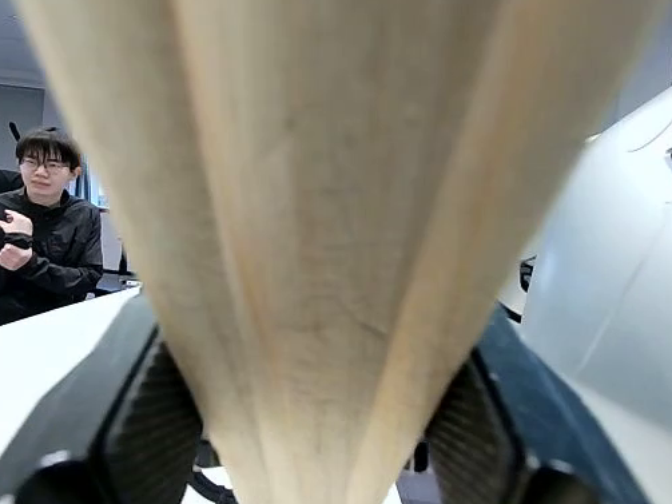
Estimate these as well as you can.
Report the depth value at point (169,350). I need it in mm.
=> Roughly 68 millimeters from the viewpoint.
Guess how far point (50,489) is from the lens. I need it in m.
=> It's roughly 0.067 meters from the lens.
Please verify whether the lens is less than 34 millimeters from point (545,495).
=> No
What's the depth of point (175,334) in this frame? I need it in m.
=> 0.067 meters, roughly.
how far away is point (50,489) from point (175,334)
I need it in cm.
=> roughly 3.4 centimeters
